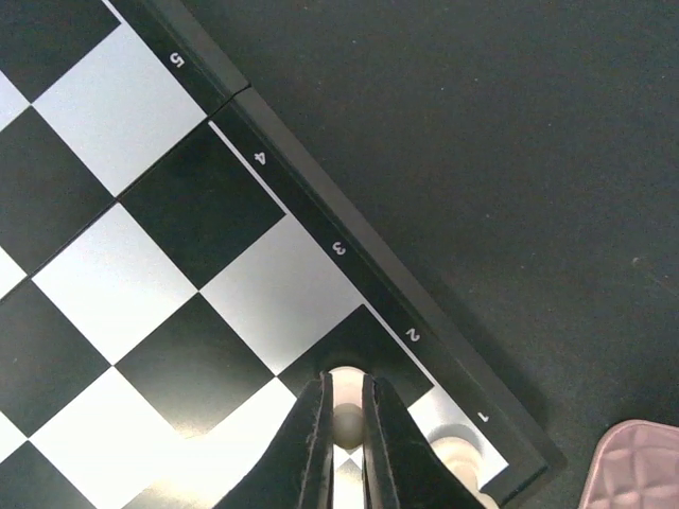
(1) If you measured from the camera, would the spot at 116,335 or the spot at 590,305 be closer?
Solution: I'd say the spot at 116,335.
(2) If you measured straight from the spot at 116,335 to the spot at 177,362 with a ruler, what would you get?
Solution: Somewhere around 1.8 cm.
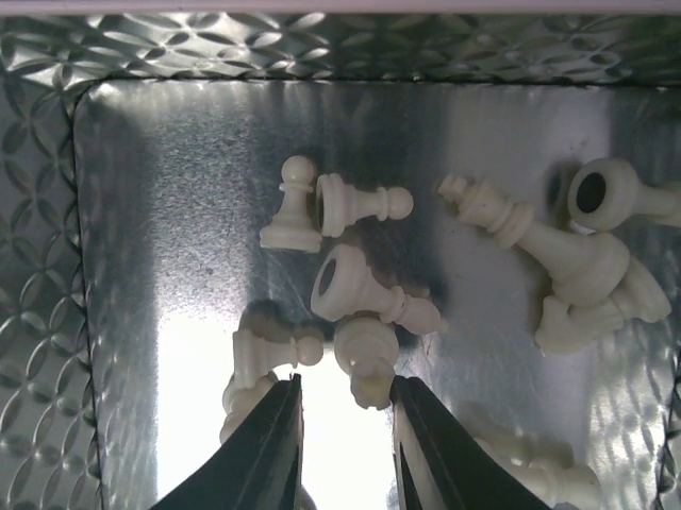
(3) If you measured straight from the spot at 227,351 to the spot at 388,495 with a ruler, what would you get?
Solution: Somewhere around 6.7 cm.
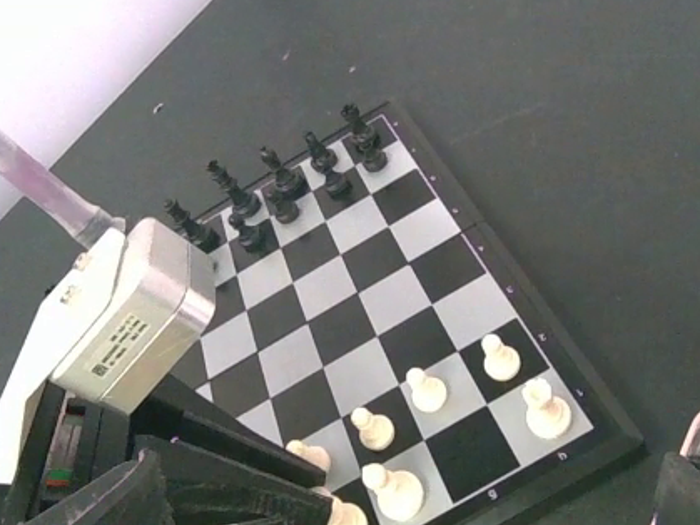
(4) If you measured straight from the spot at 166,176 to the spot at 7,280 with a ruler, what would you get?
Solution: Somewhere around 15.8 cm.
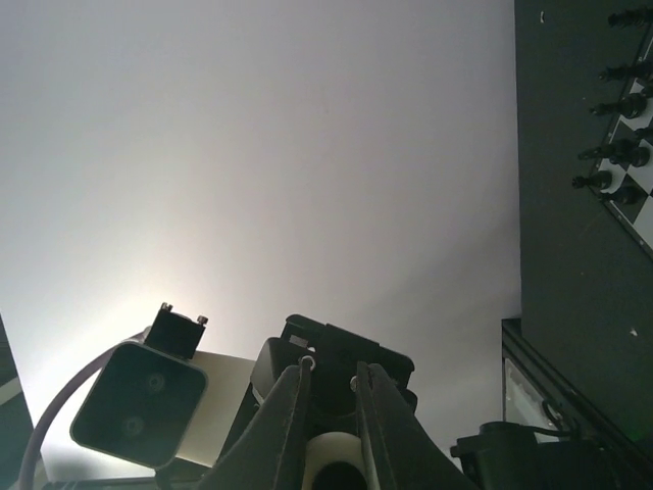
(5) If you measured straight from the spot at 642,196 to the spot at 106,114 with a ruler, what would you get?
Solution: Somewhere around 74.2 cm.
